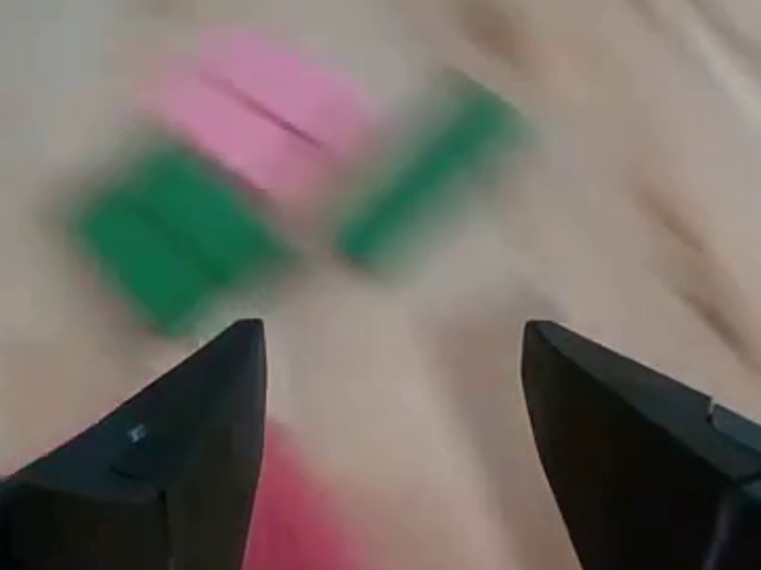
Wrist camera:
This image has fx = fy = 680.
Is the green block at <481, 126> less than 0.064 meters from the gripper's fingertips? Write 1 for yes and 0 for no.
0
